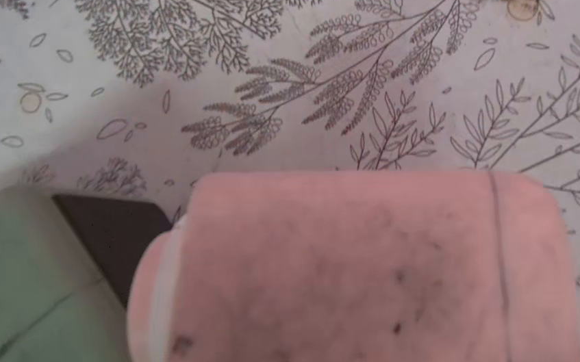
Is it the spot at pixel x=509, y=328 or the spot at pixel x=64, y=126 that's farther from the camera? the spot at pixel x=64, y=126
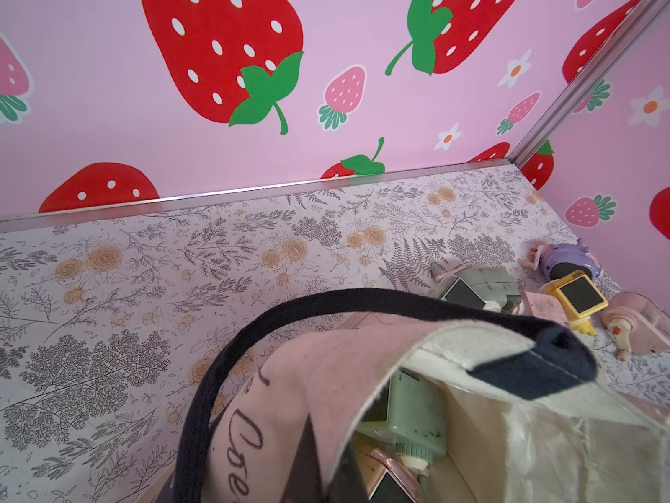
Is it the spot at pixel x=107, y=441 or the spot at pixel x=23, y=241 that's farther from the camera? the spot at pixel x=23, y=241
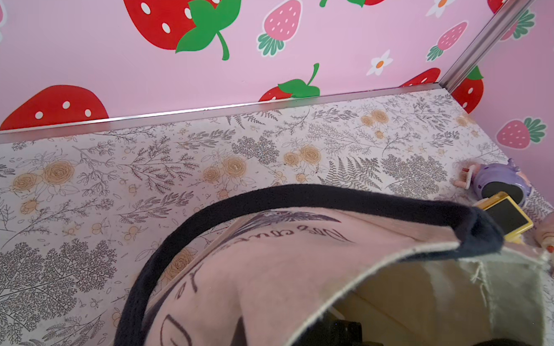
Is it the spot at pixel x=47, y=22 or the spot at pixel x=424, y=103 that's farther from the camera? the spot at pixel x=424, y=103
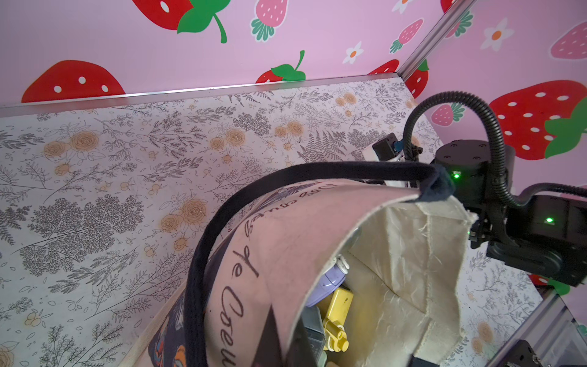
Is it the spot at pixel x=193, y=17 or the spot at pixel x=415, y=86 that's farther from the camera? the spot at pixel x=415, y=86
